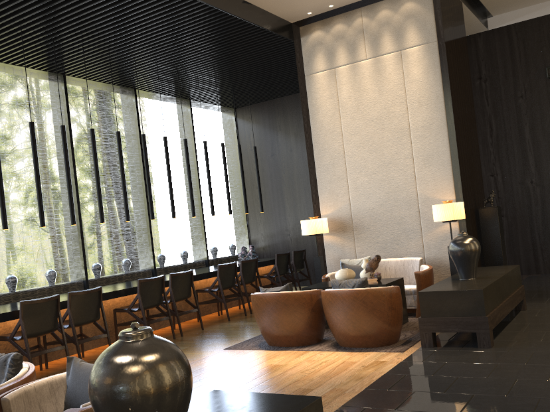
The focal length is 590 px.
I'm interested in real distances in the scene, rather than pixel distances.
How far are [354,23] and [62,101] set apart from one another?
4.49 m

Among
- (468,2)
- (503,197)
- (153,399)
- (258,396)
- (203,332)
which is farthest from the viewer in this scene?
(503,197)

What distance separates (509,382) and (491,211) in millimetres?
4023

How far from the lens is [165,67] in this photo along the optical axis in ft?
30.3

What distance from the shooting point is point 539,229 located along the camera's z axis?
975 cm

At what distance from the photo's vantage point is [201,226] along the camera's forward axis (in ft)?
37.6

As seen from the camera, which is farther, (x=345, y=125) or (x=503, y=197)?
(x=503, y=197)

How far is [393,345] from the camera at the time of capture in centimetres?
564

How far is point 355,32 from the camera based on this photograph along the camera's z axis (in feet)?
26.6

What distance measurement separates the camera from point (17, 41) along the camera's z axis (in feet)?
24.2

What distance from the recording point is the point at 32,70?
8.56 meters

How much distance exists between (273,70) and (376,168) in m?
3.13

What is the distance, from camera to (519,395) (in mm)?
3772

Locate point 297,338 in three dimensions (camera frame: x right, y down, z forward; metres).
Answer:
(0.24, 1.37, 6.02)

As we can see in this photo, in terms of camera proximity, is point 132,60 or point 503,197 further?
point 503,197

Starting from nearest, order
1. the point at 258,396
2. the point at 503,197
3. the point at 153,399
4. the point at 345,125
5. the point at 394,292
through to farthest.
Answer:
the point at 153,399 → the point at 258,396 → the point at 394,292 → the point at 345,125 → the point at 503,197

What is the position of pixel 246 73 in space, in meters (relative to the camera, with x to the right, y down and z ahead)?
(-0.49, -2.26, 10.07)

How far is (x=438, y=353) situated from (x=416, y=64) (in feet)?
13.3

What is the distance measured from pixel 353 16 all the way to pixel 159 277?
4.38 meters

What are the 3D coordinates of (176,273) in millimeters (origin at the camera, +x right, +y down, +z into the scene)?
(-1283, 882, 7608)

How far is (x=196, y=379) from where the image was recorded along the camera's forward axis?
516 centimetres

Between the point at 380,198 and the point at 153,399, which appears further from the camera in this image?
the point at 380,198

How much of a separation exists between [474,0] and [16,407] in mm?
8651
